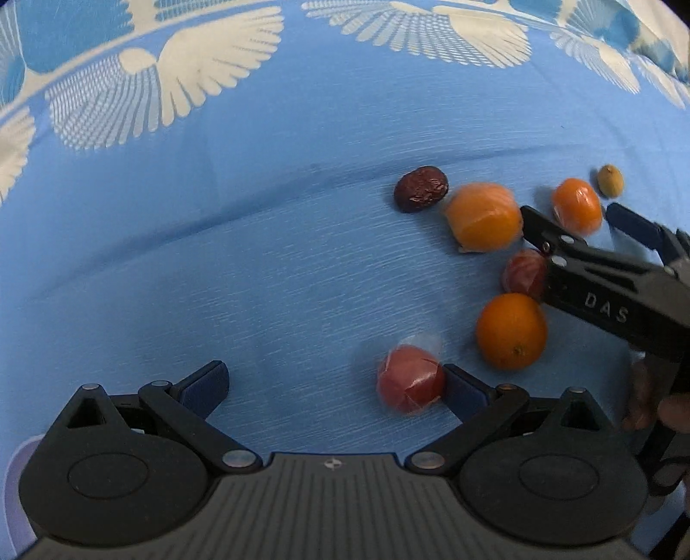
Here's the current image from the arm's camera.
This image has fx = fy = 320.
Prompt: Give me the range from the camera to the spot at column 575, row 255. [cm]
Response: Around 11.7 cm.

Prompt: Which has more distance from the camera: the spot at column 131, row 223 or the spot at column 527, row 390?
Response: The spot at column 131, row 223 is more distant.

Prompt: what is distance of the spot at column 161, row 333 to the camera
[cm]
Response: 14.9 cm, roughly.

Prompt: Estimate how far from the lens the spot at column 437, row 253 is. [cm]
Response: That's 16.1 cm.

